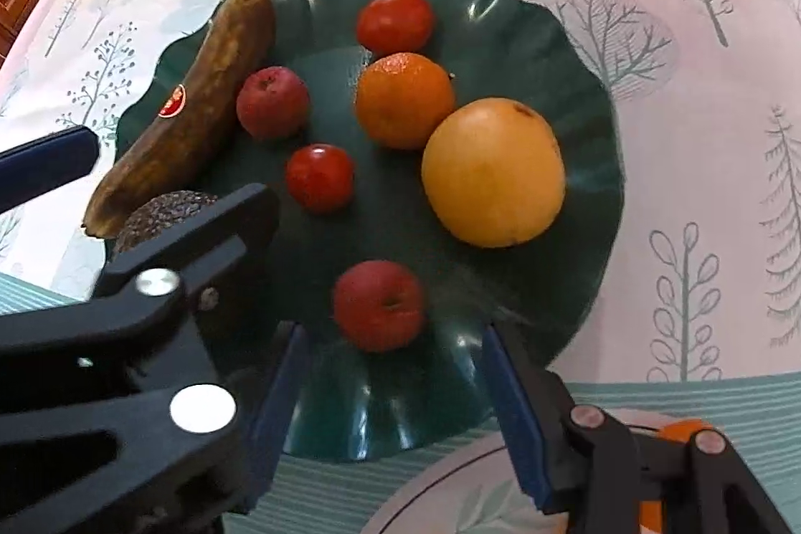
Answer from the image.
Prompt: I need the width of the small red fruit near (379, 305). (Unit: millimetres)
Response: Looks like 31 millimetres.

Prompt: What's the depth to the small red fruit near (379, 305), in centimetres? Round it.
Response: 14 centimetres.

